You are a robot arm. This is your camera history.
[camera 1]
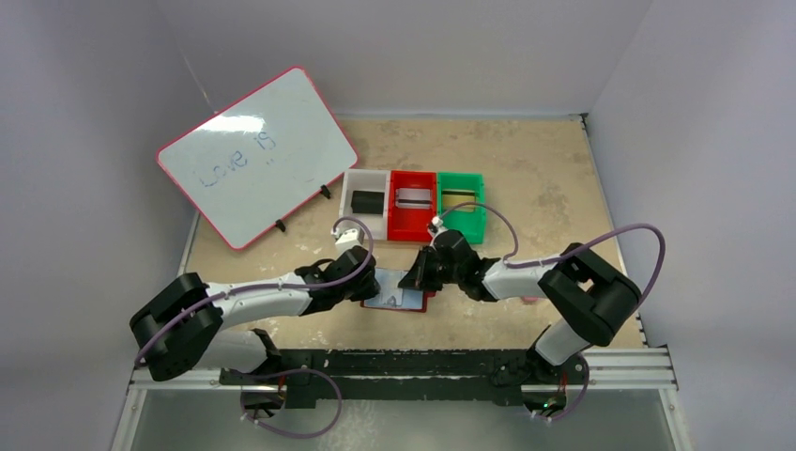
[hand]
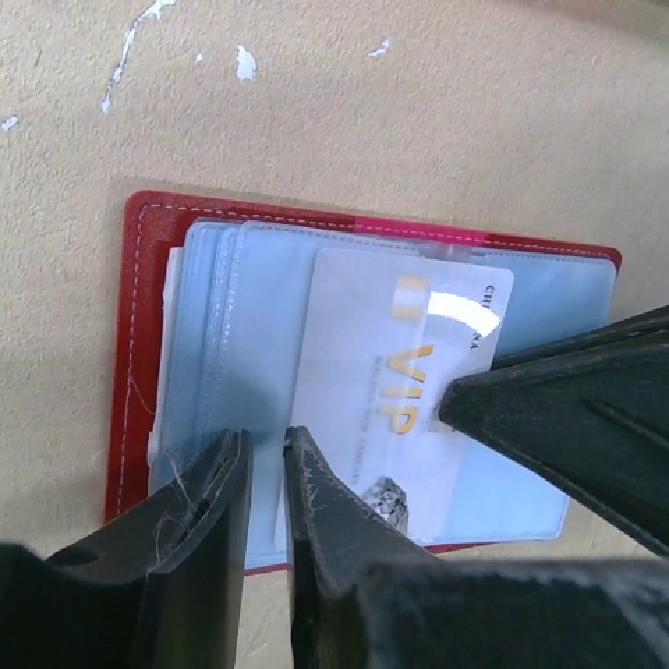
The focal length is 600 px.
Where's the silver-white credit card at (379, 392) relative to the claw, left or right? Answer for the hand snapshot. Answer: right
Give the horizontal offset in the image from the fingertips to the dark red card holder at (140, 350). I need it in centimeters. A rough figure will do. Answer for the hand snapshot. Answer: left 3
